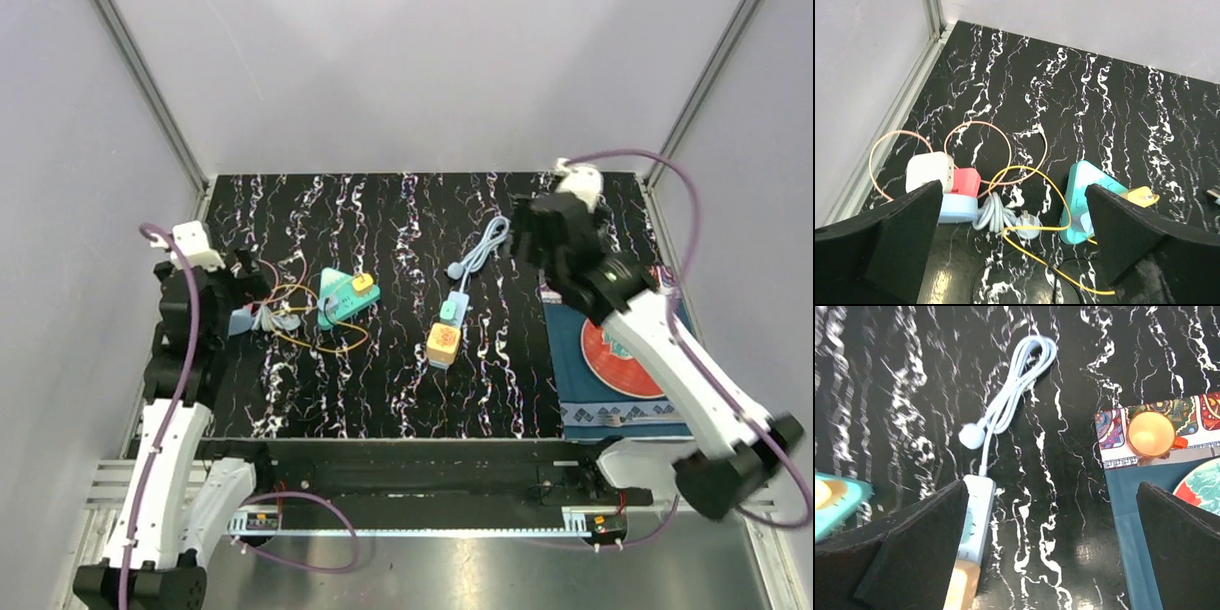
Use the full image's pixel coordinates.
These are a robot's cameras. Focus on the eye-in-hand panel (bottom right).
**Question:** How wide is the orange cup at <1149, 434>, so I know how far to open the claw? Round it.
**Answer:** around 7 cm

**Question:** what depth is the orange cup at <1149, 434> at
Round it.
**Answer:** around 39 cm

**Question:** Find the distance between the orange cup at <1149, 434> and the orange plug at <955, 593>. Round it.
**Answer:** around 31 cm

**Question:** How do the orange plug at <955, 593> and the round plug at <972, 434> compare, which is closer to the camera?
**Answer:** the orange plug

